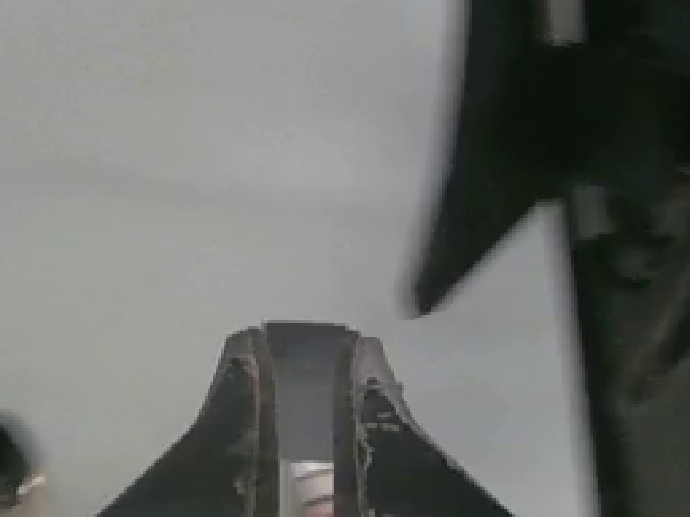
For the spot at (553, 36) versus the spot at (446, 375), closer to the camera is the spot at (553, 36).
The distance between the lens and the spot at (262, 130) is 637 mm.
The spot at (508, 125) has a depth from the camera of 324 mm.
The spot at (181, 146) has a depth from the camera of 618 mm.
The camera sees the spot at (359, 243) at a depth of 615 mm.
